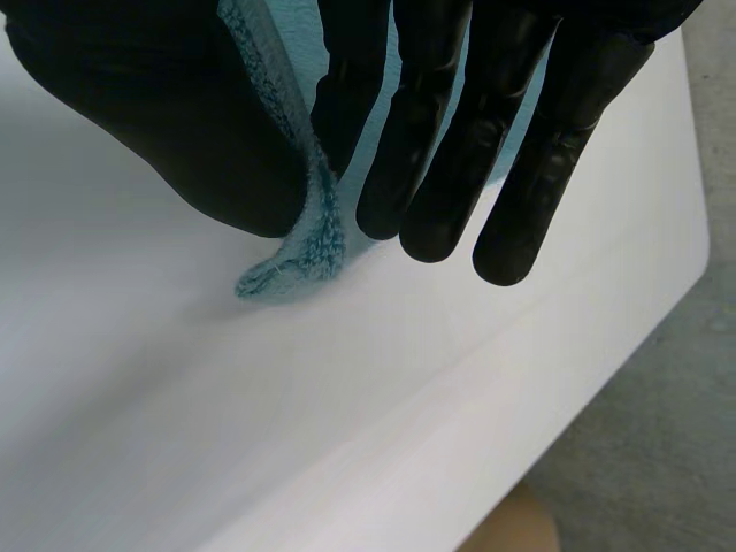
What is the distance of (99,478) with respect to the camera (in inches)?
7.23

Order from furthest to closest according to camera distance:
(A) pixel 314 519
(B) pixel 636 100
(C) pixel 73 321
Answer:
1. (B) pixel 636 100
2. (A) pixel 314 519
3. (C) pixel 73 321

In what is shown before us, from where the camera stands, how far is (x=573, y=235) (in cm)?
40.7

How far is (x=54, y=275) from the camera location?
0.170 meters

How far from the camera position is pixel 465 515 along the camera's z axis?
32.6 centimetres

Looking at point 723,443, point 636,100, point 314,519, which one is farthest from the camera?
point 723,443

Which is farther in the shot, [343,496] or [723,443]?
[723,443]

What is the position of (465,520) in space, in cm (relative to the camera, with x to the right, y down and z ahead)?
(7.4, 18.0, 32.7)

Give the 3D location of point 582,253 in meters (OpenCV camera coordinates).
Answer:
(0.202, -0.017, 0.417)

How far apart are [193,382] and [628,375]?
0.843 metres

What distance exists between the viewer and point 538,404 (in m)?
0.375

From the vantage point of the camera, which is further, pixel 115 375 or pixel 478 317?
pixel 478 317

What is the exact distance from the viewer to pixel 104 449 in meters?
0.184

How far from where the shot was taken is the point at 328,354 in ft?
0.816

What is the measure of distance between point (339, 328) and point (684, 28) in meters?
0.632

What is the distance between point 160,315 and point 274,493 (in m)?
0.111

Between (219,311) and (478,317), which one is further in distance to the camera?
(478,317)

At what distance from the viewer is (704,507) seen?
79.4cm

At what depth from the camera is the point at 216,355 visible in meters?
0.211

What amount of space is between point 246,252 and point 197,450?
0.308 feet

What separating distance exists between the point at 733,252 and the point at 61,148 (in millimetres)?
776

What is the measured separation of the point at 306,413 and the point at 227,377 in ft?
0.166

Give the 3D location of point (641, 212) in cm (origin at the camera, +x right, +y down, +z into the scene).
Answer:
(30.6, -6.6, 49.7)
